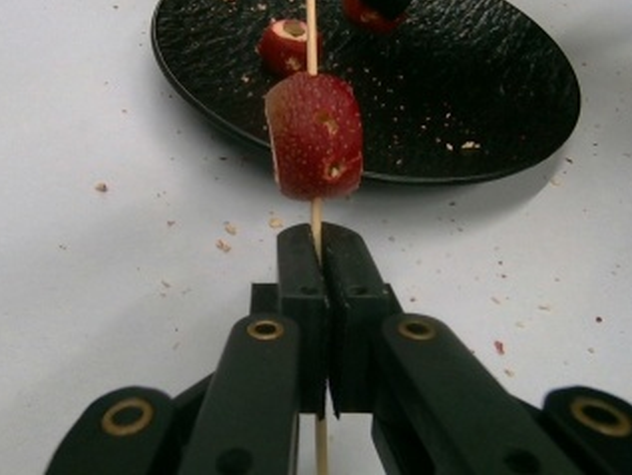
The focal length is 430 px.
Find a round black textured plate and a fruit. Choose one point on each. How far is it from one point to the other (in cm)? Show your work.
Round black textured plate: pixel (463, 80), depth ≈ 22.0 cm
Fruit: pixel (310, 100), depth ≈ 8.1 cm
Gap in the image plane ≈ 10.6 cm
Depth gap = 22.0 - 8.1 = 13.9 cm
Straight-line distance = √(gap in the image plane² + depth gap²) = √(10.6² + 13.9²) = 17.5 cm
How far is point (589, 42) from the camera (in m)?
0.282
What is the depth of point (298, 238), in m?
0.094
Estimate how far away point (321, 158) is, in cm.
8.2
